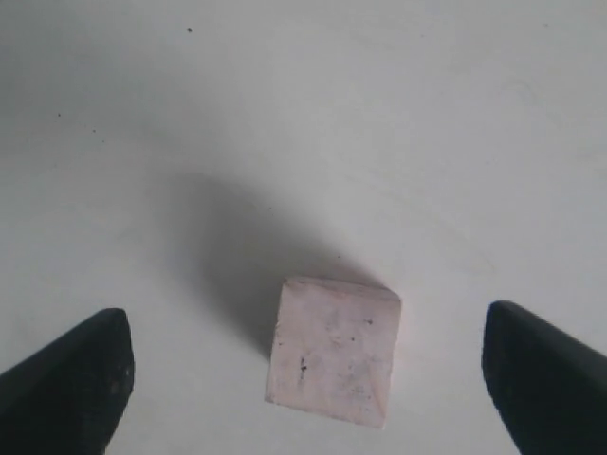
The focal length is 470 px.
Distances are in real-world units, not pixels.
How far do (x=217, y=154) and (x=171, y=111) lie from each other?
3.0 cm

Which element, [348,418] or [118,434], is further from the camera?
[118,434]

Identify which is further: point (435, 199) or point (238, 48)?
point (238, 48)

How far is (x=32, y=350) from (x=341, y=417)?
0.14m

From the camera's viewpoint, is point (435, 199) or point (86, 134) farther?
point (86, 134)

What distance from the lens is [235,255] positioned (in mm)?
202

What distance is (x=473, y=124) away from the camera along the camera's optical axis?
0.20 metres

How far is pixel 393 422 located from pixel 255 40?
0.17 m

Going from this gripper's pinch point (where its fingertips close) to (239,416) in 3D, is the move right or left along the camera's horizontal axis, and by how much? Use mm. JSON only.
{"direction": "left", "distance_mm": 27}

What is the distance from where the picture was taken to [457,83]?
0.652 feet

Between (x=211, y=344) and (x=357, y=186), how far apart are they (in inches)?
3.58

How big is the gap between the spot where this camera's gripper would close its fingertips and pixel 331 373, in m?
0.04

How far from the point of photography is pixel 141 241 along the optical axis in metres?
0.21

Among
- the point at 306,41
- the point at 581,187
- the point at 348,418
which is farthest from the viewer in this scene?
the point at 306,41

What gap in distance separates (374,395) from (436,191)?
87mm

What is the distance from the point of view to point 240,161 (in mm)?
207

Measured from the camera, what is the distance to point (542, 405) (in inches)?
3.72

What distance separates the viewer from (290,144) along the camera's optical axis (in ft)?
0.67

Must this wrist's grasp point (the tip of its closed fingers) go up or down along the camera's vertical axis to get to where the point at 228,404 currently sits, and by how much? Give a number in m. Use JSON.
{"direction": "down", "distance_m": 0.047}

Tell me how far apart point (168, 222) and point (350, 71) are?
10.4cm

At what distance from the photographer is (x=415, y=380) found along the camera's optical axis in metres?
0.19

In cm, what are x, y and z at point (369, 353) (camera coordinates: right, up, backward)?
(2.2, -4.6, -15.1)

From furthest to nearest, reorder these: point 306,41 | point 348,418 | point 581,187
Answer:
point 306,41 → point 581,187 → point 348,418

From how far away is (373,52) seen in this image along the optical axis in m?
0.20

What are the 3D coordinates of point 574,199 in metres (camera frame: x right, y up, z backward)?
(0.108, 0.004, -0.187)

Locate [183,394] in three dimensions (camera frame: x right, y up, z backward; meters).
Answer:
(-0.050, -0.078, -0.197)

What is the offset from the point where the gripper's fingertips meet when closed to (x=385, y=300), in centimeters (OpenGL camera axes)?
(2.6, 0.4, -3.5)
